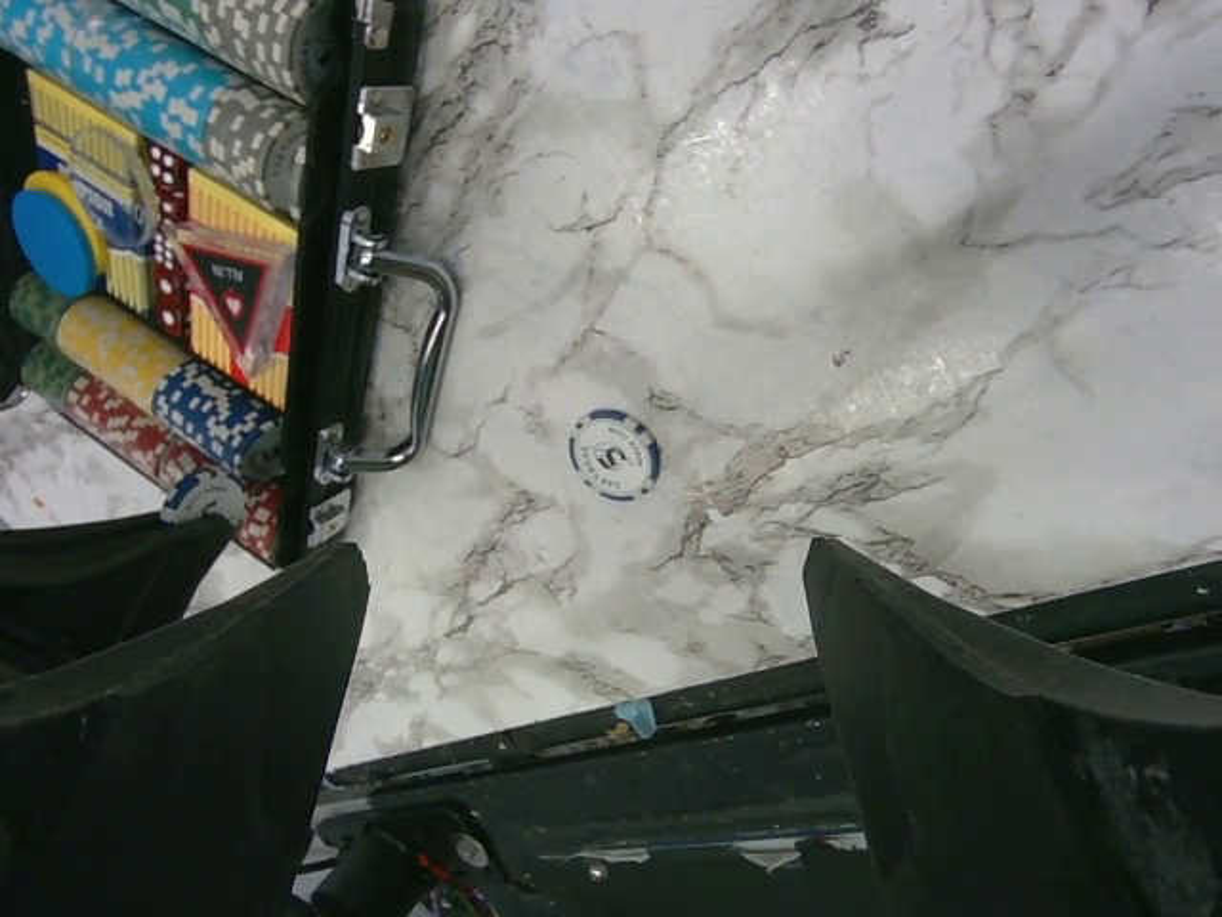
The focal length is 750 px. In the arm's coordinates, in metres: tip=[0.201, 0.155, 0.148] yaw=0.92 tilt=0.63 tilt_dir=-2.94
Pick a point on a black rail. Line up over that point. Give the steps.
Black rail: at (764, 765)
Spot straight below the gripper: (788, 358)
Gap right in the picture ≈ 0.007 m (measured in the arm's xy plane; from this camera angle, the point appears left of the landing spot)
Gap up in the picture ≈ -0.201 m
Picture right, in the arm's axes = (cos(yaw), sin(yaw)) = (cos(0.92), sin(0.92)) = (0.606, 0.796)
Picture up, in the arm's axes = (-sin(yaw), cos(yaw)) = (-0.796, 0.606)
Move = gap right × picture right + gap up × picture up = 0.007 × (0.606, 0.796) + (-0.201) × (-0.796, 0.606) = (0.164, -0.116) m
New position = tip + move = (0.201, 0.155) + (0.164, -0.116) = (0.365, 0.039) m
Length of the move = √(0.164² + (-0.116)²) = 0.201 m
Lined up before moving (within 0.02 m)? 0.201 ≥ 0.02, so no
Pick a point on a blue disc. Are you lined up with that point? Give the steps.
Blue disc: at (58, 230)
Spot straight below the gripper: (788, 358)
Gap right in the picture ≈ -0.337 m
Gap up in the picture ≈ 0.026 m
Picture right, in the arm's axes = (cos(yaw), sin(yaw)) = (cos(0.92), sin(0.92)) = (0.606, 0.796)
Picture up, in the arm's axes = (-sin(yaw), cos(yaw)) = (-0.796, 0.606)
Move = gap right × picture right + gap up × picture up = -0.337 × (0.606, 0.796) + 0.026 × (-0.796, 0.606) = (-0.225, -0.252) m
New position = tip + move = (0.201, 0.155) + (-0.225, -0.252) = (-0.024, -0.097) m
Length of the move = √((-0.225)² + (-0.252)²) = 0.338 m
Lined up (within 0.02 m)? 0.338 ≥ 0.02, so no
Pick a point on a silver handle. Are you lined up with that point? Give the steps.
Silver handle: at (424, 375)
Spot straight below the gripper: (788, 358)
Gap right in the picture ≈ -0.152 m
Gap up in the picture ≈ -0.027 m
Picture right, in the arm's axes = (cos(yaw), sin(yaw)) = (cos(0.92), sin(0.92)) = (0.606, 0.796)
Picture up, in the arm's axes = (-sin(yaw), cos(yaw)) = (-0.796, 0.606)
Move = gap right × picture right + gap up × picture up = -0.152 × (0.606, 0.796) + (-0.027) × (-0.796, 0.606) = (-0.071, -0.137) m
New position = tip + move = (0.201, 0.155) + (-0.071, -0.137) = (0.130, 0.018) m
Length of the move = √((-0.071)² + (-0.137)²) = 0.154 m
Lined up (within 0.02 m)? 0.154 ≥ 0.02, so no
